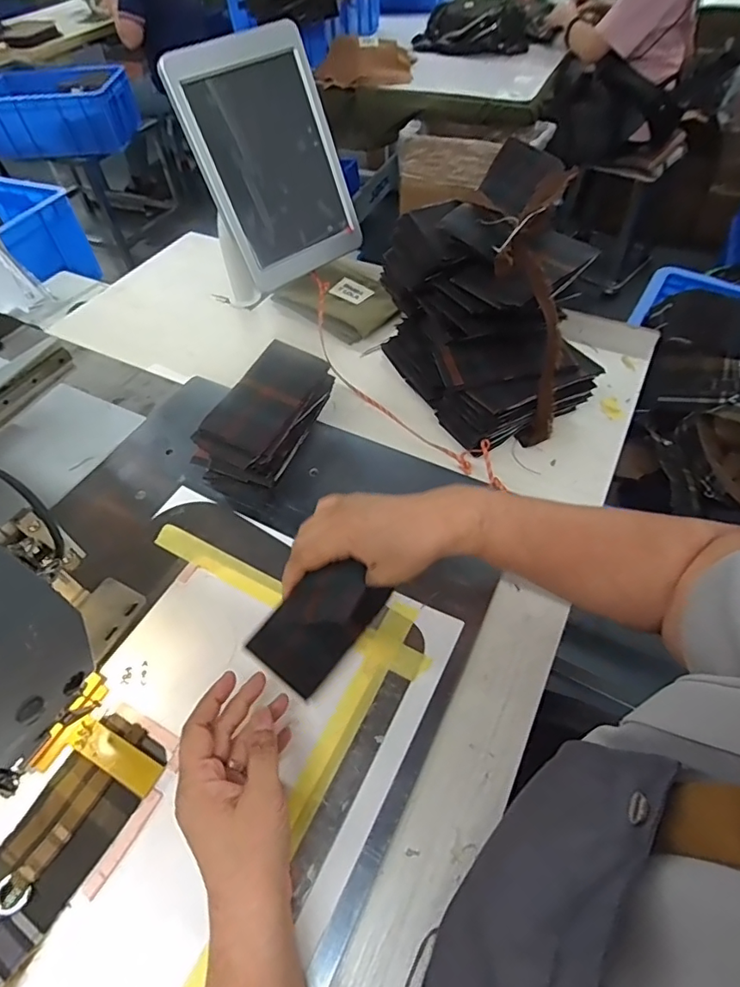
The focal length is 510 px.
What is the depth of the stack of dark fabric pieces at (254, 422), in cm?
56.0
